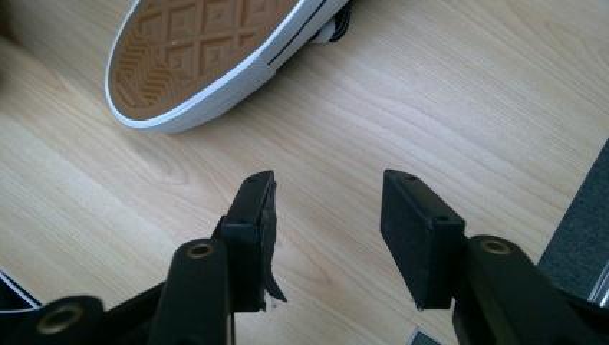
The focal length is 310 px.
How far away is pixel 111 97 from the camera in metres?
0.194

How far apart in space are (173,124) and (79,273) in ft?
0.400

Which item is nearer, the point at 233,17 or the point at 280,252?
the point at 233,17

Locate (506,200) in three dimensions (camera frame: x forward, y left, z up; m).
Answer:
(0.203, -0.133, -0.019)

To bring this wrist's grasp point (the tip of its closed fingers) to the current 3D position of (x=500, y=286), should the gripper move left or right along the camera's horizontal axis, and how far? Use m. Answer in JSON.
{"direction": "right", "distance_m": 0.027}

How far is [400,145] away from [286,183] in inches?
3.18

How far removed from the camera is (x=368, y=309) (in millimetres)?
196

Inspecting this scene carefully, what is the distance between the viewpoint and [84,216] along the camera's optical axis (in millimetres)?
211

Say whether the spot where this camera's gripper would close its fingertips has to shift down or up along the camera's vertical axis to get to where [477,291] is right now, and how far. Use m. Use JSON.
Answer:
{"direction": "down", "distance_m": 0.017}

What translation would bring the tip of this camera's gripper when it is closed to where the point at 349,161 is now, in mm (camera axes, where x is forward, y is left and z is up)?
(99, -22, 14)

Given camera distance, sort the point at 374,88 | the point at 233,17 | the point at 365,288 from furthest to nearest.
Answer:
the point at 374,88 > the point at 365,288 > the point at 233,17

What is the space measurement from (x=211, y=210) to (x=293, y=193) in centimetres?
5.6

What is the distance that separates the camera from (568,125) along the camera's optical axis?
210 millimetres

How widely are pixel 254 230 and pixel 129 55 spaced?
0.558 feet

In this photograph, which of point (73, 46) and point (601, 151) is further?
point (73, 46)

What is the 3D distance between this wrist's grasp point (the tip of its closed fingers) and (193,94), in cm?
10.1

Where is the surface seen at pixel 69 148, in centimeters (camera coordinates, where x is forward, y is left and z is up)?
(21.9, 16.6, 1.7)

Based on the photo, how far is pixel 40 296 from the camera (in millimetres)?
204

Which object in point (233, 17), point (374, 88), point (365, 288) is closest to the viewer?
point (233, 17)

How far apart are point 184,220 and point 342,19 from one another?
0.583ft

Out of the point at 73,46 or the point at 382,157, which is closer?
the point at 382,157

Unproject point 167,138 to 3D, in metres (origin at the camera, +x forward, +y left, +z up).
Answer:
(0.218, 0.096, 0.023)

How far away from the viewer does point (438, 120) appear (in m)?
0.213

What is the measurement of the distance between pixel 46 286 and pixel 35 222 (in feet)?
0.145

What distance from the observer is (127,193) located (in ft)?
0.697

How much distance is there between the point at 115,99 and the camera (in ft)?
0.629

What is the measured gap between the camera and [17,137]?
0.222m
